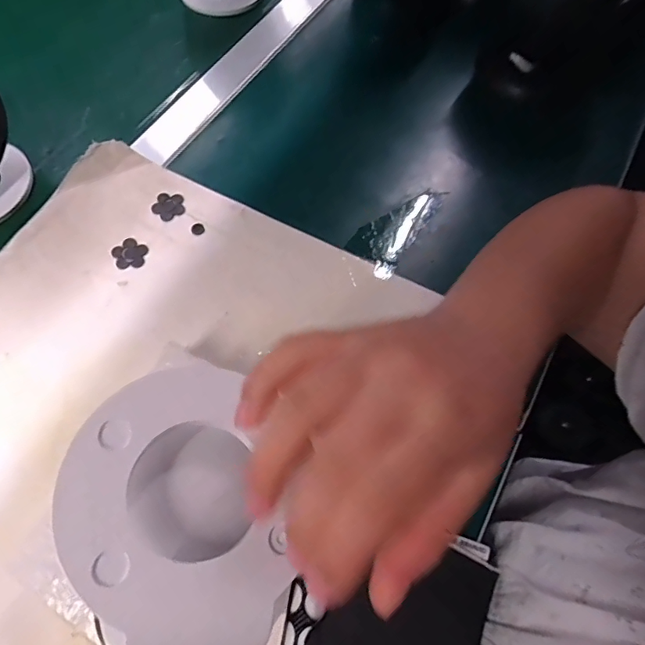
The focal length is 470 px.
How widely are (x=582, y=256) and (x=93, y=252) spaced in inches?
13.72

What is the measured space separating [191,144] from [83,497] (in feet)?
1.150

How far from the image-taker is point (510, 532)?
0.298 meters

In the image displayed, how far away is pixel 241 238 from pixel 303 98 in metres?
0.192

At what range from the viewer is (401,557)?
0.161 m

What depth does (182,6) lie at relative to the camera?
508 millimetres

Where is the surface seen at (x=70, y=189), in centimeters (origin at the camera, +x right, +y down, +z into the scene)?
(-20.5, -10.8, 38.4)

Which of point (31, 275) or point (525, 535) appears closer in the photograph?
point (525, 535)

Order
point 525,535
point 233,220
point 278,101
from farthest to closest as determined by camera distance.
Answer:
point 278,101 > point 233,220 > point 525,535

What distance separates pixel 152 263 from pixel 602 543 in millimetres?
338

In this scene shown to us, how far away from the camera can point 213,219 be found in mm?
384

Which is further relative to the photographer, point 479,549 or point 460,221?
point 460,221

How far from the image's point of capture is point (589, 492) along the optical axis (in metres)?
0.275

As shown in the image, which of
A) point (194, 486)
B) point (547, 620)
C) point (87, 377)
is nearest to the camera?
point (194, 486)

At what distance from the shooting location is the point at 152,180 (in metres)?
0.395

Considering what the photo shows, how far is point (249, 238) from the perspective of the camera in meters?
0.377

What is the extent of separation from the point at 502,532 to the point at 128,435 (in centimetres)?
25.1

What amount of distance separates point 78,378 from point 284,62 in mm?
365

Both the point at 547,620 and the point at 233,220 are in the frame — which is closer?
the point at 547,620

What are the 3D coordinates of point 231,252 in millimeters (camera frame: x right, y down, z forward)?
(-71, -55, 370)

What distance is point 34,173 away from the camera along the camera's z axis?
1.330ft

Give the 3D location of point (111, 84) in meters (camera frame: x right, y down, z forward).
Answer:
(-0.215, -0.242, 0.480)

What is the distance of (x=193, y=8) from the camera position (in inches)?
19.88
